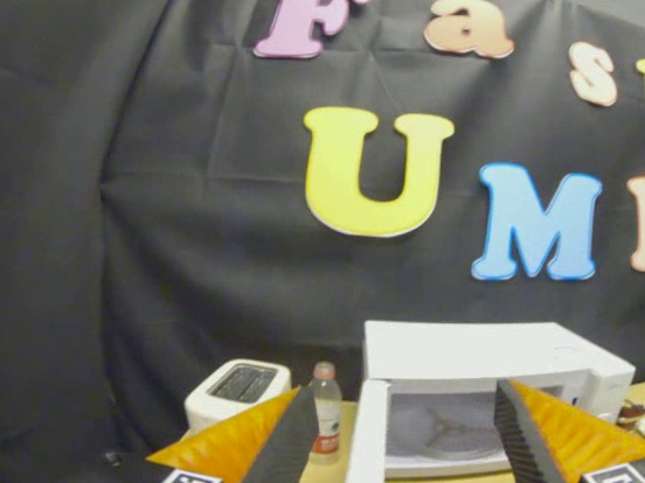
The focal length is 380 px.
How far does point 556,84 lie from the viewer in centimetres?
81.1

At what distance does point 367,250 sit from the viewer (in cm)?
84.1

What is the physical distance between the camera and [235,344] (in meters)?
0.85

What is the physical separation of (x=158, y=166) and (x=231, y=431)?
86.6cm

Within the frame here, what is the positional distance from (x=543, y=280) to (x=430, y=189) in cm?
39.7

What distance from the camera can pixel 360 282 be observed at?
0.84 m

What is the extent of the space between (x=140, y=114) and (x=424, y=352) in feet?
2.95

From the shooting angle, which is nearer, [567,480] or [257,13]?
[567,480]

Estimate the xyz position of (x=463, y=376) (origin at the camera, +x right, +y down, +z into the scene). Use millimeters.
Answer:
(183, 213, 453)

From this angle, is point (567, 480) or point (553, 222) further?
point (553, 222)

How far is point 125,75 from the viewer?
77.3 centimetres

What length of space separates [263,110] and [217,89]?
0.14 meters

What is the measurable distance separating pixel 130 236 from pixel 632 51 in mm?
1664

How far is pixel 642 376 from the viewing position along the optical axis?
0.70 m

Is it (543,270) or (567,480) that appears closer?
(567,480)

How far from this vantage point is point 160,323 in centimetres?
84.8

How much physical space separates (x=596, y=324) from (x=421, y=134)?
741 mm

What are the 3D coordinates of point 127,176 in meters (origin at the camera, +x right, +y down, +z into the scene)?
(-0.498, -0.173, 0.838)

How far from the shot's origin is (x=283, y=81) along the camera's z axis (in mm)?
860

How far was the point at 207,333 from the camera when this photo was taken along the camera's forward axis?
853 mm

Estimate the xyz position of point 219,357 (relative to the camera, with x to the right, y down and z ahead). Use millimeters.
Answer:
(-264, 318, 856)
